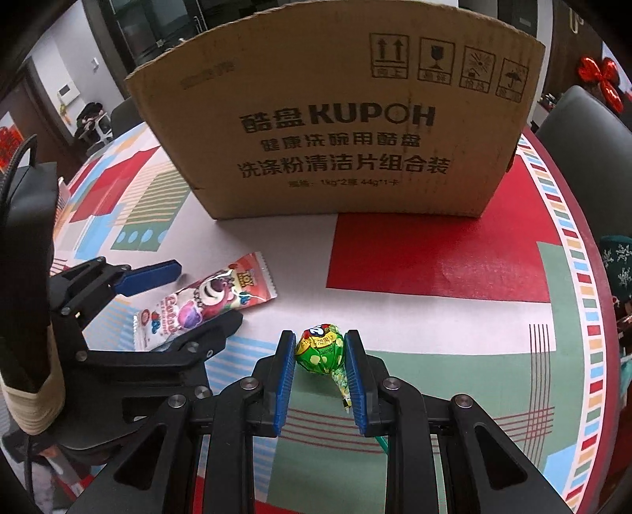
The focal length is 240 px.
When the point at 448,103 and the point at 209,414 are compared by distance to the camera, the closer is the point at 209,414.
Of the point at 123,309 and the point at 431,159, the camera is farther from the point at 123,309.
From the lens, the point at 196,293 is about 6.2 inches away.
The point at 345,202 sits 6.7 inches from the camera.
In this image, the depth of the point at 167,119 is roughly 4.0 inches.
